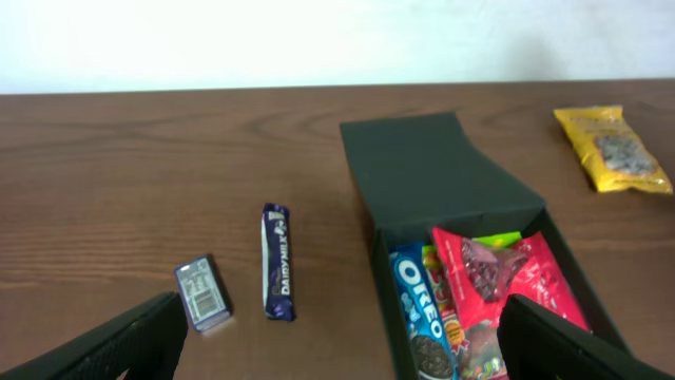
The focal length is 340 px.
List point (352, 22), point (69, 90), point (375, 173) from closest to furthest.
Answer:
1. point (375, 173)
2. point (352, 22)
3. point (69, 90)

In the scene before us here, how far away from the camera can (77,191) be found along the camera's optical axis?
1.560 feet

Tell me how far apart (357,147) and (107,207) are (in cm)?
36.2

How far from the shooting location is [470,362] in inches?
13.15

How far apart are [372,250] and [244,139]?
278mm

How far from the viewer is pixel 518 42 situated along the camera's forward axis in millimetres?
613

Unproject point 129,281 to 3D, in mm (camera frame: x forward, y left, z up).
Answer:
(404, 252, -108)

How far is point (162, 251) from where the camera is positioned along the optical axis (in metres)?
0.43

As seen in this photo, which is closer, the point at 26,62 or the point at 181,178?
the point at 181,178

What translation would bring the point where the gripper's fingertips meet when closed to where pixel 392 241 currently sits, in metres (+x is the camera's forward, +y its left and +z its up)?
(0.282, -0.058, -0.022)

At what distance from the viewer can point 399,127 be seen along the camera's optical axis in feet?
1.84

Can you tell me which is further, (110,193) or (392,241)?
(110,193)

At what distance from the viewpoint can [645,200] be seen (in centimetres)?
49.0

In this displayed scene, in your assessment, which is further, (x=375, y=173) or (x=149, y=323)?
(x=375, y=173)

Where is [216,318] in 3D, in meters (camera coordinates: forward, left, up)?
(0.367, 0.133, -0.137)

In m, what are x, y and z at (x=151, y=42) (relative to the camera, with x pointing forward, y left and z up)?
(0.560, 0.313, 0.244)

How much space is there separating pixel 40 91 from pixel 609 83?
1.05 m

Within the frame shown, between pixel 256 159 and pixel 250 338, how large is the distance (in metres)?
0.25

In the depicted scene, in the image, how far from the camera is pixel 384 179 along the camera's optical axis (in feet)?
1.50

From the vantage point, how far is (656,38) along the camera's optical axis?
62.6cm

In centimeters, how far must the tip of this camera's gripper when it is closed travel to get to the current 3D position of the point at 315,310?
31.3

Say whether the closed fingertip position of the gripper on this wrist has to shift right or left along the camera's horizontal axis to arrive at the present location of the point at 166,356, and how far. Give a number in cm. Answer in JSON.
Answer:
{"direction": "left", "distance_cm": 4.3}

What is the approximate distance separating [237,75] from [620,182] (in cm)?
62.8

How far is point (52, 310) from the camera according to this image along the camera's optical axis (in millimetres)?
382

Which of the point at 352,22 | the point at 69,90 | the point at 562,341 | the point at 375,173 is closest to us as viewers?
the point at 562,341

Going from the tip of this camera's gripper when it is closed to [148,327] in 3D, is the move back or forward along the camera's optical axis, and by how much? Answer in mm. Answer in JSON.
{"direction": "back", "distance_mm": 17}
